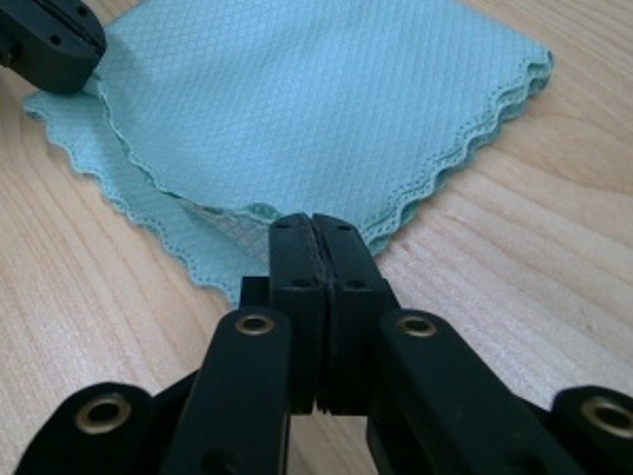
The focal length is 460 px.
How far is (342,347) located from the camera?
76mm

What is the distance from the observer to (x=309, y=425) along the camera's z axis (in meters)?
0.107

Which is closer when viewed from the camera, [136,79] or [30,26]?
[30,26]

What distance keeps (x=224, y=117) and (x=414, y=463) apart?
112mm

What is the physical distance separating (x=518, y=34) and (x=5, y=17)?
15.3 cm

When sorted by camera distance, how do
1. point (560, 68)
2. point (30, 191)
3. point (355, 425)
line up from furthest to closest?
point (560, 68)
point (30, 191)
point (355, 425)

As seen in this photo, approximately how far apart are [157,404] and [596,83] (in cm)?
16.3

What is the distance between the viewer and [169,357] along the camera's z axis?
114 mm

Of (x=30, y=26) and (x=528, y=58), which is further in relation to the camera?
(x=528, y=58)

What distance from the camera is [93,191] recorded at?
0.450 feet

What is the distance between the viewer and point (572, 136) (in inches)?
5.73

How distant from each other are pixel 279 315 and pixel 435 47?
4.72 inches

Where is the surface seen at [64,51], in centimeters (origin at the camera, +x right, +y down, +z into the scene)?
(-7.1, -5.2, 12.2)

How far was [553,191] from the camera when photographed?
0.137 meters

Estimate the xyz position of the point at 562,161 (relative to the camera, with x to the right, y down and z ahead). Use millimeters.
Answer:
(71, -22, 141)

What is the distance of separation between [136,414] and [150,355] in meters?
0.065

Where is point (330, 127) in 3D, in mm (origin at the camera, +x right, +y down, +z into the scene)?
(4, -32, 135)

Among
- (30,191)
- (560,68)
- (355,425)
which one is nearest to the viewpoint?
(355,425)

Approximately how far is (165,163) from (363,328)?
83mm

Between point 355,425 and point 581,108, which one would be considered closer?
point 355,425

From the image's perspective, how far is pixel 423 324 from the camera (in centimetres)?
7.3

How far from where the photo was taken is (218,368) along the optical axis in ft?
0.194

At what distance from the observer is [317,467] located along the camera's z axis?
4.06 inches
